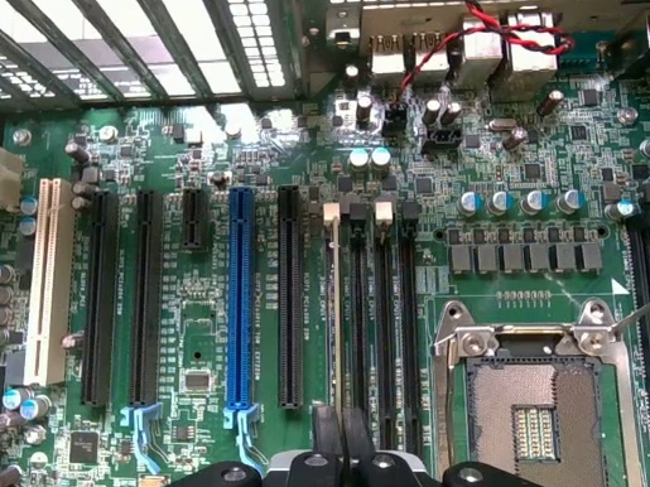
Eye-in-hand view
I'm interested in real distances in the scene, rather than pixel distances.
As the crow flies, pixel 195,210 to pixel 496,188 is 12.9 cm.
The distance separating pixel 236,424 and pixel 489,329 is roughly 10.6 cm.
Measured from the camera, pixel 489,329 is 20.1 cm away.
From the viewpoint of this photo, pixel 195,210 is 21.0 cm away.
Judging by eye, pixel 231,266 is 20.6 cm from the camera.
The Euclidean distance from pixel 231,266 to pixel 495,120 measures 13.0 cm.
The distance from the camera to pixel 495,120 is 21.8 cm.
